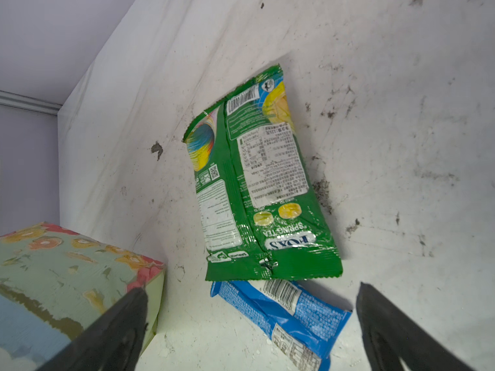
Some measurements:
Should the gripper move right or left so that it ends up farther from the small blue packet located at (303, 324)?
left
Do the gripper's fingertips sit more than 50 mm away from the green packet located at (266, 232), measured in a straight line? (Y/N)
Y
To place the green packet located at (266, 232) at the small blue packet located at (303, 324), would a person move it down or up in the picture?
down
